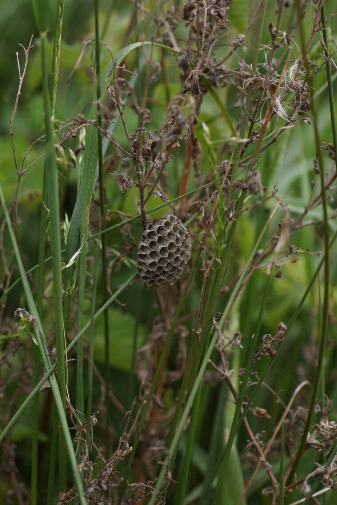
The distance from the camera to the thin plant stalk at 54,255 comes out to 36.3 cm.
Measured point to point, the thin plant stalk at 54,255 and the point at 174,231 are 9.3 cm apart.
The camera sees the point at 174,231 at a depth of 43.2 cm.
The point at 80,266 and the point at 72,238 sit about 2.2 cm from each other.
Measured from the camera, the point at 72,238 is 42.0 cm away.
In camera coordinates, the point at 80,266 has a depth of 40.6 cm.
